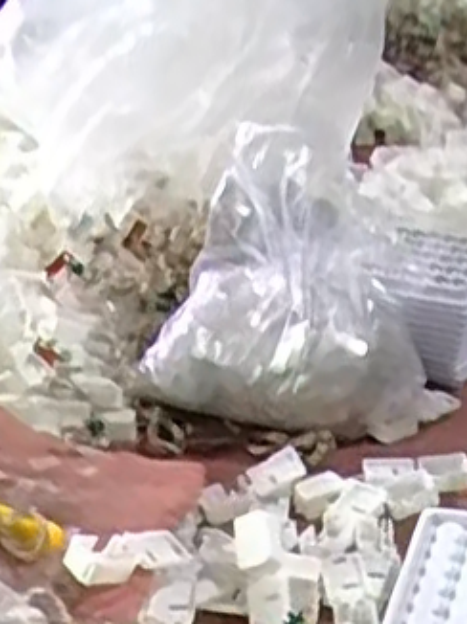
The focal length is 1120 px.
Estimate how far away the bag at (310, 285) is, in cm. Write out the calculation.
Edges: (141, 392), (449, 394)
Real size ≈ 16.5 cm
Size in pixels = √((449 − 141)² + (394 − 392)²) = 308 px
Distance = focal length × real size ÷ size in pixels = 1120 × 16.5 ÷ 308 = 60.0 cm
